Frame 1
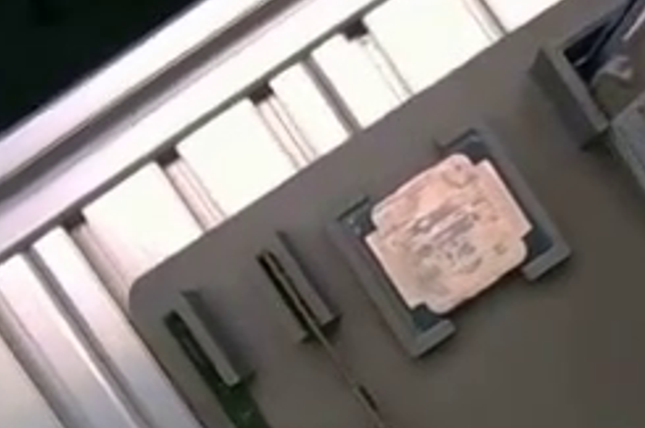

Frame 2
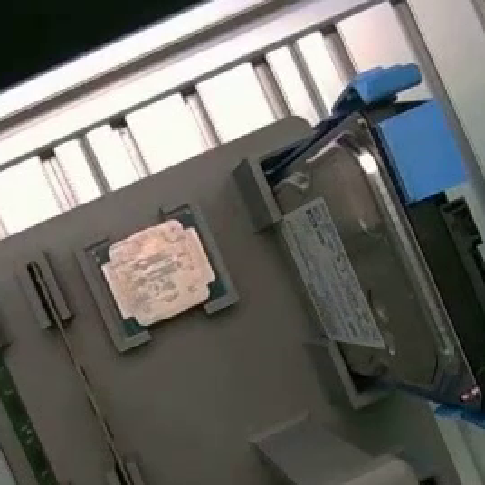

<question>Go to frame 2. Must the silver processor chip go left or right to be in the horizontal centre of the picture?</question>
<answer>Right.</answer>
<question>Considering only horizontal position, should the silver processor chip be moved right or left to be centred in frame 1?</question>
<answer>Left.</answer>
